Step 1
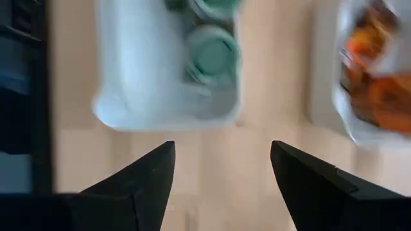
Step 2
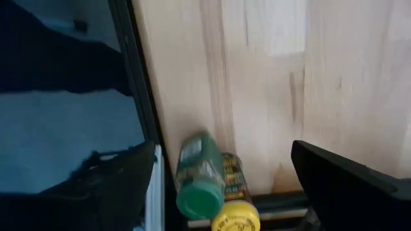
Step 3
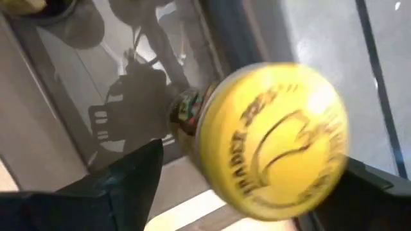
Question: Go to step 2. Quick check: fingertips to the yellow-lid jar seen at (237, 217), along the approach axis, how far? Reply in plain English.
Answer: It's 60 millimeters.

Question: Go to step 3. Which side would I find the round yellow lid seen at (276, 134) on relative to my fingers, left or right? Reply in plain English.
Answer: That's right.

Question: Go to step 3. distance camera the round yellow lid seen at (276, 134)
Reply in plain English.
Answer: Roughly 62 millimeters.

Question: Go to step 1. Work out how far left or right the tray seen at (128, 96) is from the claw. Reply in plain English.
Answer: Looks like 109 millimeters to the left.

